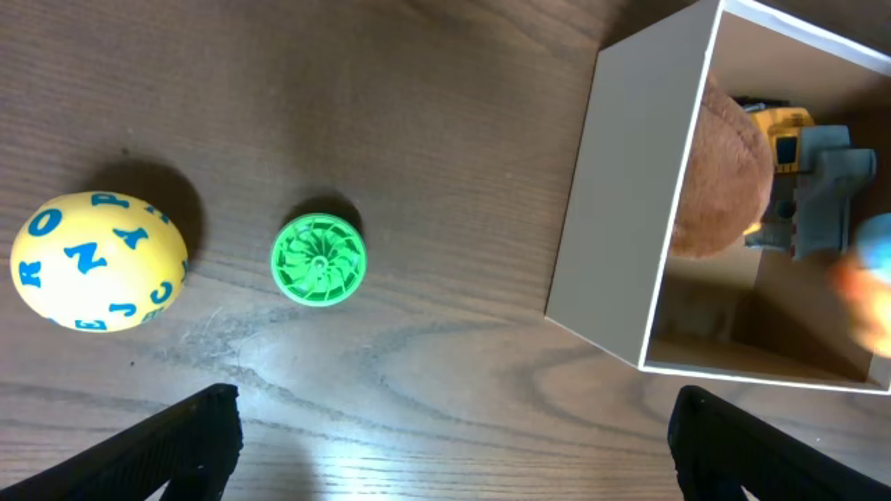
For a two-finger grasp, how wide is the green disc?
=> ~5.0 centimetres
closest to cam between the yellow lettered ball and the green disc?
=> the yellow lettered ball
